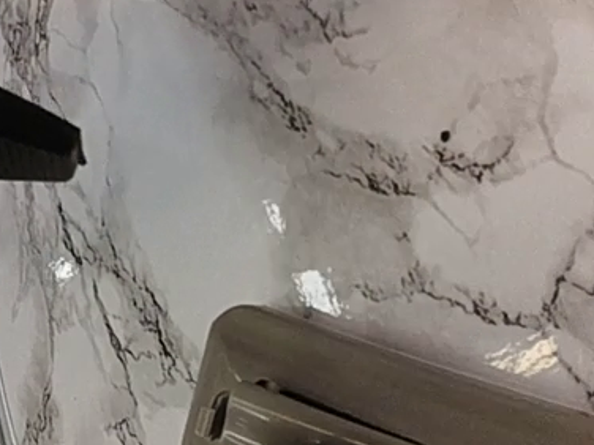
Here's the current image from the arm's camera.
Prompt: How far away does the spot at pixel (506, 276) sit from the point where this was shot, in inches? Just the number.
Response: 4.5

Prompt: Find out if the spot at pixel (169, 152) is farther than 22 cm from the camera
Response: nope

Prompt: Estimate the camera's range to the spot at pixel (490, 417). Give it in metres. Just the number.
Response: 0.094

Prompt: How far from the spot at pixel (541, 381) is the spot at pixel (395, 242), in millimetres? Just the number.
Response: 47

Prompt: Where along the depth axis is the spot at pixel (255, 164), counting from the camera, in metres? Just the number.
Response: 0.154

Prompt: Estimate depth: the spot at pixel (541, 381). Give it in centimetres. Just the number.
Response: 10.7

